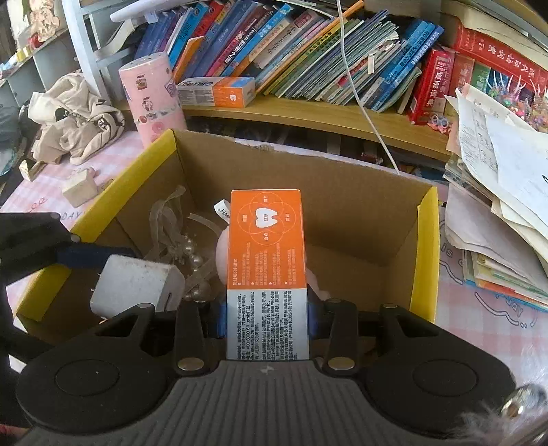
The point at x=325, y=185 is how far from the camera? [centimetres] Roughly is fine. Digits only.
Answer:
19
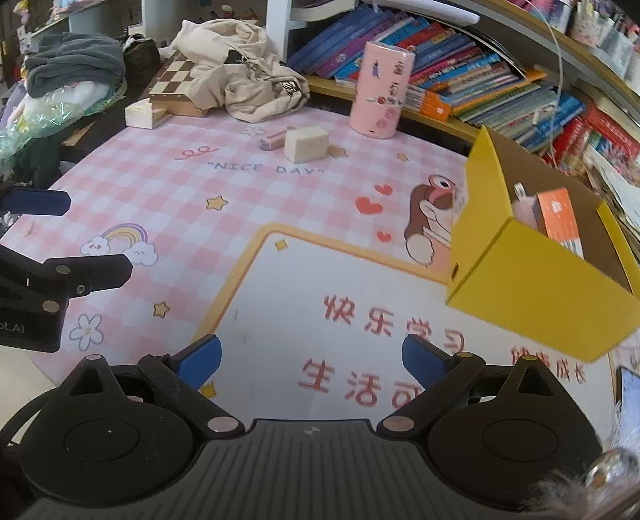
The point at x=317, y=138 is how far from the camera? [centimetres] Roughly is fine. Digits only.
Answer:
37
